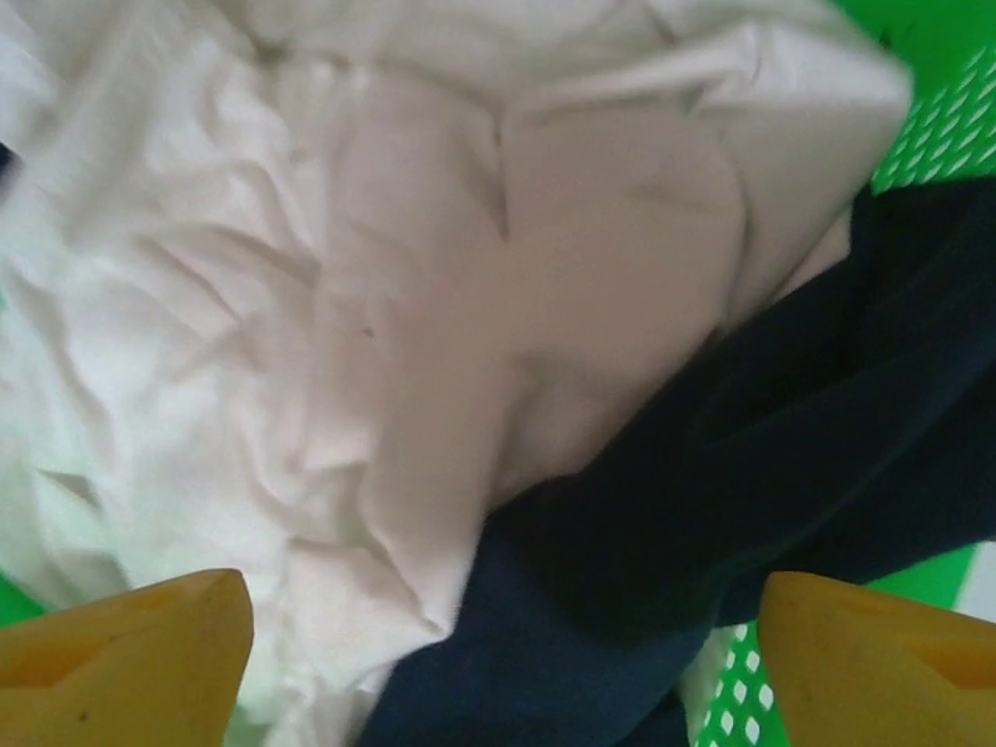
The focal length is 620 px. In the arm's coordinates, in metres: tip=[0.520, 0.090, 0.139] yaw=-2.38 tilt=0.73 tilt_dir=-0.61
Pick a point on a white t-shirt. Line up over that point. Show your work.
White t-shirt: pixel (312, 312)
Going straight down, the gripper lands at: (532, 585)
Error right in the picture ≈ -0.055 m
Error up in the picture ≈ 0.064 m
Picture right, in the arm's axes = (cos(yaw), sin(yaw)) = (cos(-2.38), sin(-2.38)) = (-0.724, -0.690)
Picture up, in the arm's axes = (-sin(yaw), cos(yaw)) = (0.690, -0.724)
Move = error right · picture right + error up · picture up = -0.055 · (-0.724, -0.690) + 0.064 · (0.690, -0.724) = (0.084, -0.008) m
Target = tip + move = (0.520, 0.090) + (0.084, -0.008) = (0.604, 0.082) m
Distance to move = √(0.084² + (-0.008)²) = 0.084 m
Already lined up (within 0.02 m)? 0.084 ≥ 0.02, so no
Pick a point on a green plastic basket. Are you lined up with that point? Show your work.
Green plastic basket: pixel (934, 78)
Going straight down, the gripper lands at: (532, 585)
Error right in the picture ≈ 0.115 m
Error up in the picture ≈ 0.138 m
Picture right, in the arm's axes = (cos(yaw), sin(yaw)) = (cos(-2.38), sin(-2.38)) = (-0.724, -0.690)
Picture up, in the arm's axes = (-sin(yaw), cos(yaw)) = (0.690, -0.724)
Move = error right · picture right + error up · picture up = 0.115 · (-0.724, -0.690) + 0.138 · (0.690, -0.724) = (0.012, -0.179) m
Target = tip + move = (0.520, 0.090) + (0.012, -0.179) = (0.532, -0.089) m
Distance to move = √(0.012² + (-0.179)²) = 0.179 m
Lined up (within 0.02 m)? 0.179 ≥ 0.02, so no
